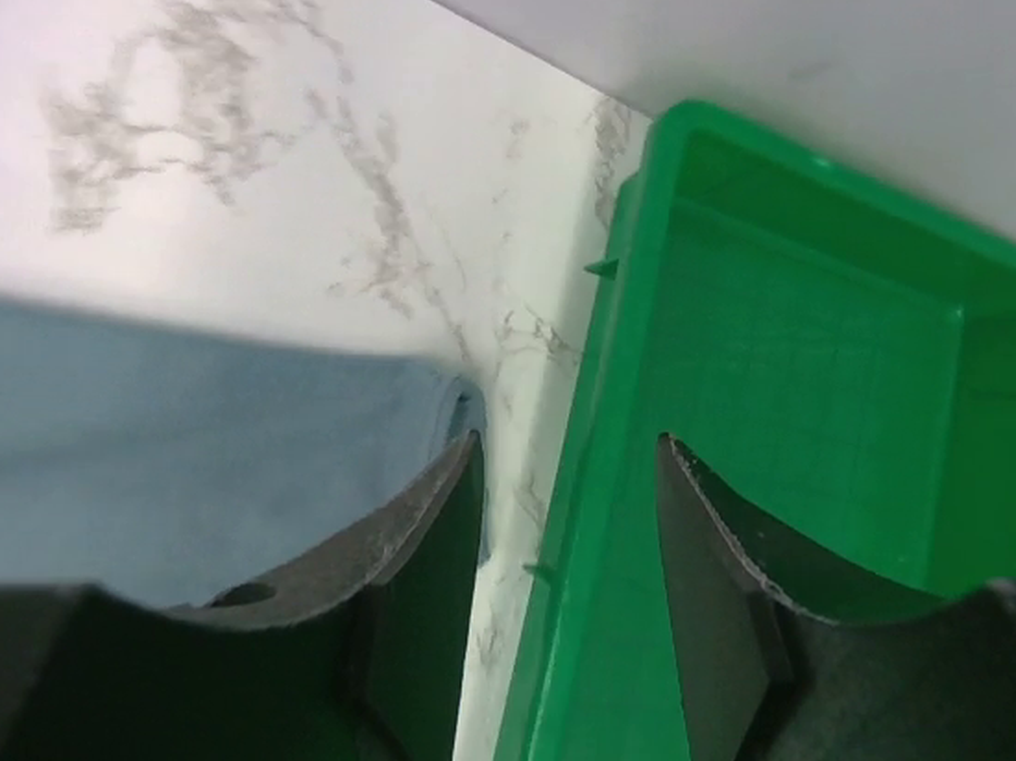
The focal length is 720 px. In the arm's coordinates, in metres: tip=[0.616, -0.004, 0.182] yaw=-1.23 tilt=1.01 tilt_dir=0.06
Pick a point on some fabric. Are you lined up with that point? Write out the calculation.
Fabric: at (167, 464)
Going straight down, the gripper lands at: (416, 440)
Gap right in the image ≈ -0.086 m
Gap up in the image ≈ -0.007 m
Image right, in the arm's axes = (cos(yaw), sin(yaw)) = (cos(-1.23), sin(-1.23)) = (0.334, -0.942)
Image up, in the arm's axes = (-sin(yaw), cos(yaw)) = (0.942, 0.334)
Move = gap right * image right + gap up * image up = -0.086 * (0.334, -0.942) + (-0.007) * (0.942, 0.334) = (-0.035, 0.079) m
Target = tip + move = (0.616, -0.004) + (-0.035, 0.079) = (0.581, 0.075) m
Distance to move = sqrt((-0.035)^2 + 0.079^2) = 0.086 m
Lined up (within 0.02 m)? 0.086 >= 0.02, so no
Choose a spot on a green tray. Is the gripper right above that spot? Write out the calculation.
Green tray: at (865, 355)
Going straight down, the gripper lands at: (416, 440)
Gap right in the image ≈ 0.230 m
Gap up in the image ≈ 0.039 m
Image right, in the arm's axes = (cos(yaw), sin(yaw)) = (cos(-1.23), sin(-1.23)) = (0.334, -0.942)
Image up, in the arm's axes = (-sin(yaw), cos(yaw)) = (0.942, 0.334)
Move = gap right * image right + gap up * image up = 0.230 * (0.334, -0.942) + 0.039 * (0.942, 0.334) = (0.114, -0.204) m
Target = tip + move = (0.616, -0.004) + (0.114, -0.204) = (0.730, -0.208) m
Distance to move = sqrt(0.114^2 + (-0.204)^2) = 0.234 m
Lined up (within 0.02 m)? 0.234 >= 0.02, so no
